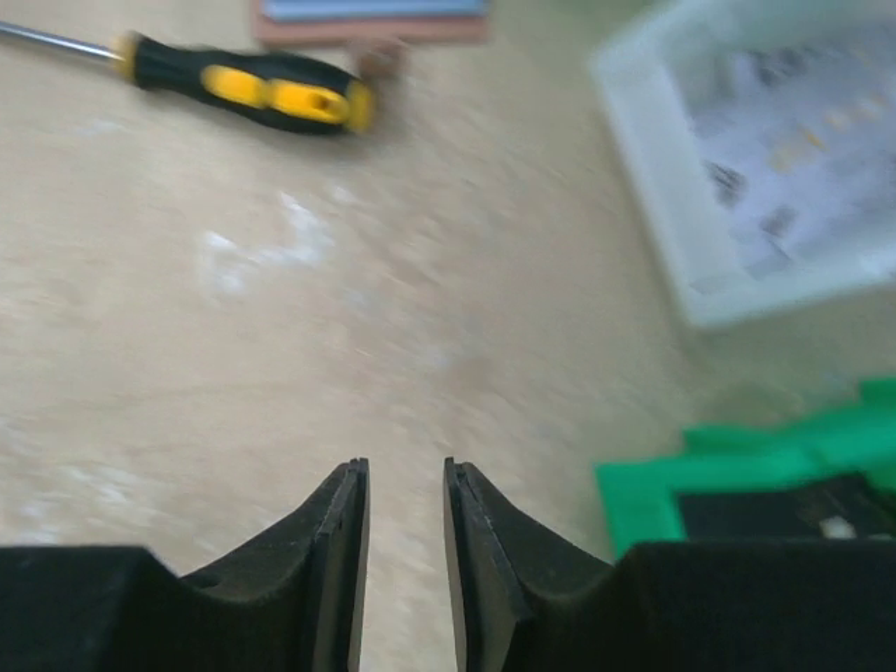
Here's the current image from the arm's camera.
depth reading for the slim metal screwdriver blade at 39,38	250 millimeters
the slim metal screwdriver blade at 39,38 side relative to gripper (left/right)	Left
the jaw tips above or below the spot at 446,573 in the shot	Above
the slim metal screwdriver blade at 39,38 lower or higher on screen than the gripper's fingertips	Higher
